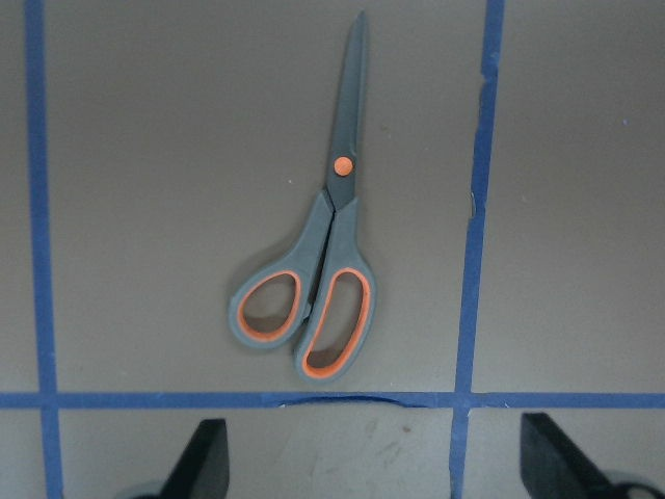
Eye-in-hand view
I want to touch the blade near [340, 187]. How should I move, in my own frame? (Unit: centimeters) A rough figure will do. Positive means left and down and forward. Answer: [+1, -8, +11]
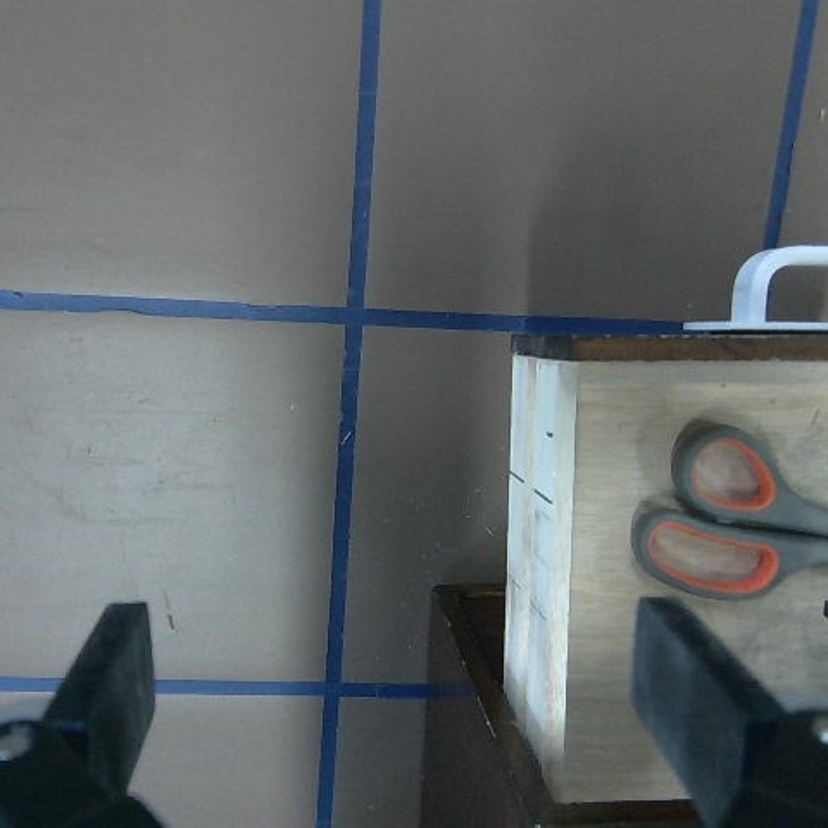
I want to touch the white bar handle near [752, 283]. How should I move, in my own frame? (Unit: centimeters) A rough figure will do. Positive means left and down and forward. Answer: [-15, -5, +18]
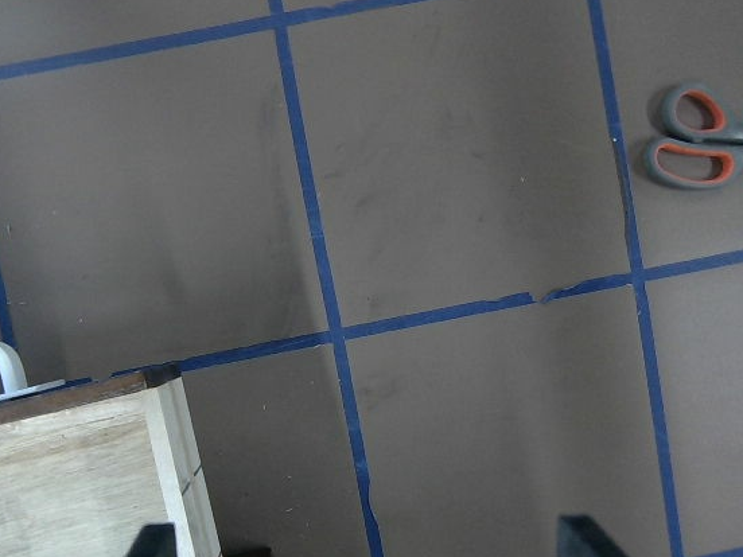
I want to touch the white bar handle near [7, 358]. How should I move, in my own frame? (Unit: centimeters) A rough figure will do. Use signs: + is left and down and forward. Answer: [+18, -1, +17]
